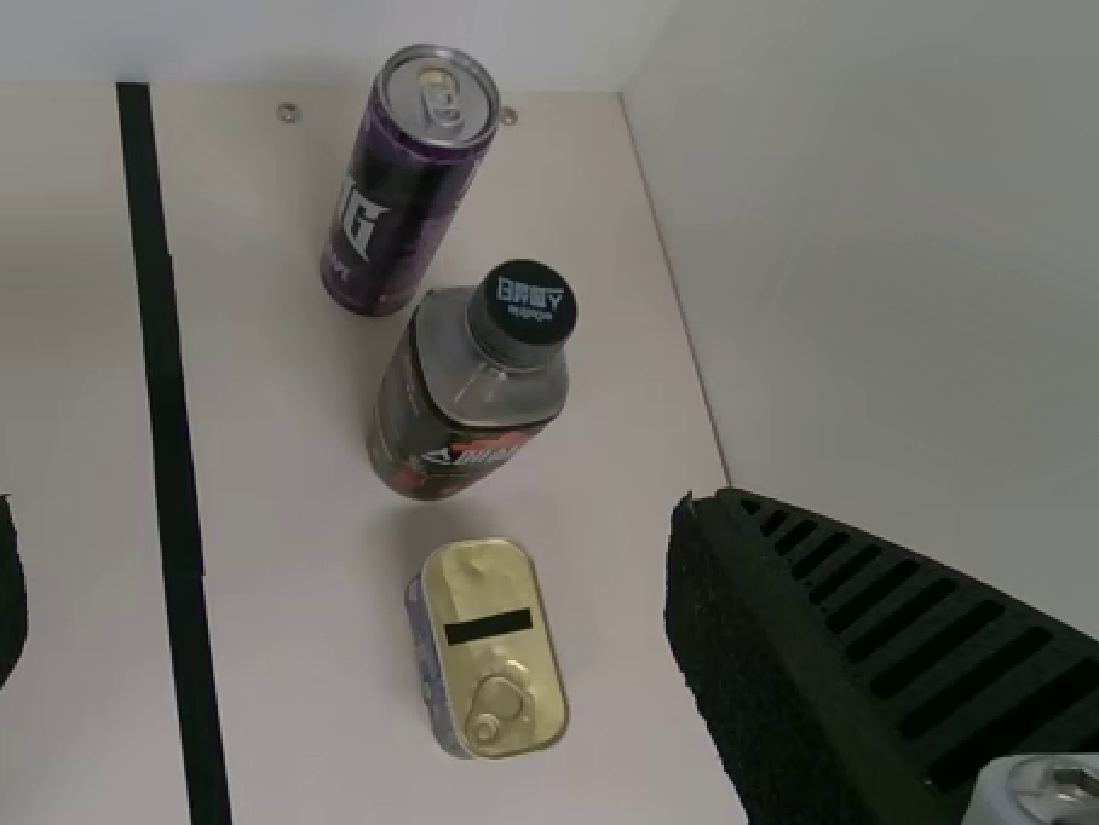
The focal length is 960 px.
Input: teleop here, will the can at pixel [429, 119] fit between the pads at 0.074 metres open?
Output: Yes.
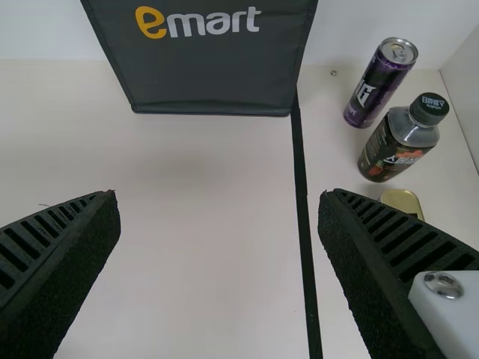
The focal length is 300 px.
Input: teleop here, will the purple can fit between the pads at 0.033 metres open?
Output: No.
